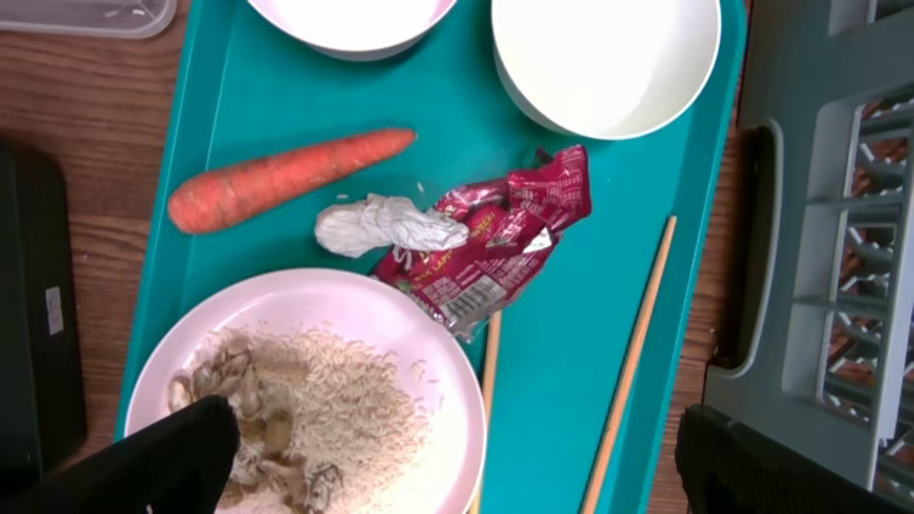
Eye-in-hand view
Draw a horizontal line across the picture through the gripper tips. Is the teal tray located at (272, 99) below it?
no

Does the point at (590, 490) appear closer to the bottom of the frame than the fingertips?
yes

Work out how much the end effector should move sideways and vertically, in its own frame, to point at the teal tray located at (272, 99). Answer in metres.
left: 0.101 metres; up: 0.040 metres

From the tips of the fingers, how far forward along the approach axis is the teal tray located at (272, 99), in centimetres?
19.3 centimetres

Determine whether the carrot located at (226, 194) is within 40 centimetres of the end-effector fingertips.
yes

